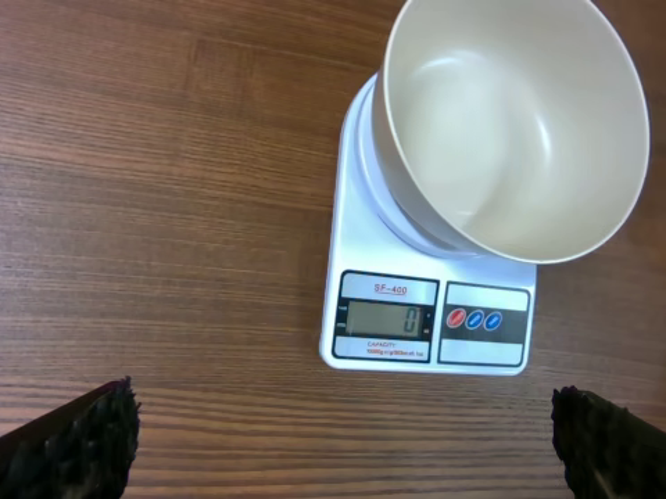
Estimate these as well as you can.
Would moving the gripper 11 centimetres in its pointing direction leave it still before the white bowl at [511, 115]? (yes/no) yes
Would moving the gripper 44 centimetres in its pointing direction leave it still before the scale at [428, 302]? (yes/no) no
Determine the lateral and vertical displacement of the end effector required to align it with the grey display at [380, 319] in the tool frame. 1.6 centimetres to the right / 9.4 centimetres down
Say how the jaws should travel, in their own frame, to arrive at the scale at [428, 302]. 4.7 centimetres to the right / 8.9 centimetres down / 18.0 centimetres forward
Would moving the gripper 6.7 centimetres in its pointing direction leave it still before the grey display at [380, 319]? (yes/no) yes
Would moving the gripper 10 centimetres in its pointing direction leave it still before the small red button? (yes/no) yes
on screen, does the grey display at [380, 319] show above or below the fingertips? above
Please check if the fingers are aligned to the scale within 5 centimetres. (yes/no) no
